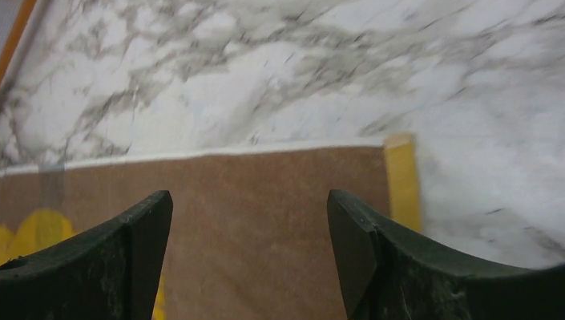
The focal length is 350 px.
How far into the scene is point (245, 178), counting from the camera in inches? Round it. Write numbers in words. ten inches
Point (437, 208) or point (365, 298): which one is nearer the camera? point (365, 298)
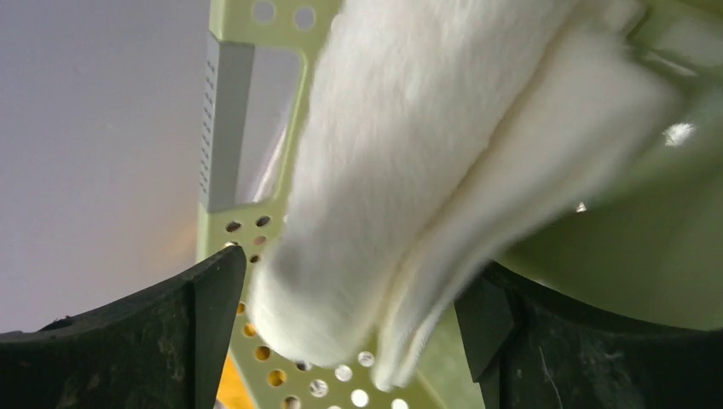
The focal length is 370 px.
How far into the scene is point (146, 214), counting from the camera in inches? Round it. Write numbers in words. eleven inches
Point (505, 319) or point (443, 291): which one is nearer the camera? point (505, 319)
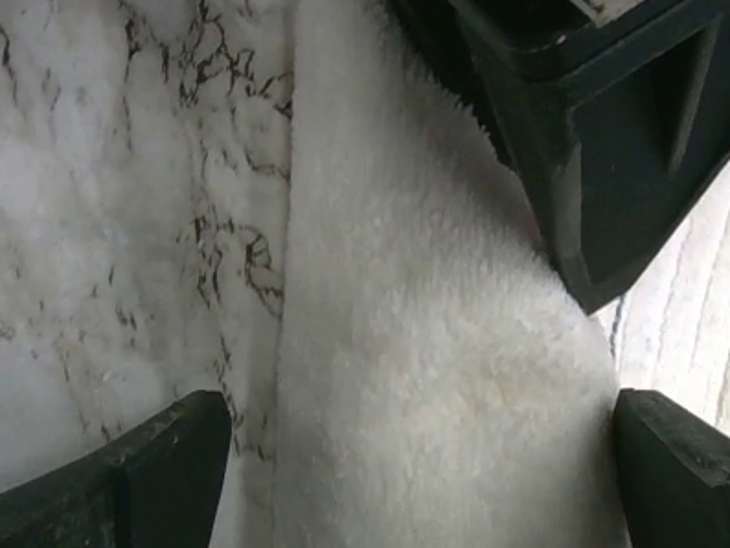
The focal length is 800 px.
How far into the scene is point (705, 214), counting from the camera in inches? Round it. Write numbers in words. eight inches
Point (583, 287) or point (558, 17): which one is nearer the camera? point (558, 17)
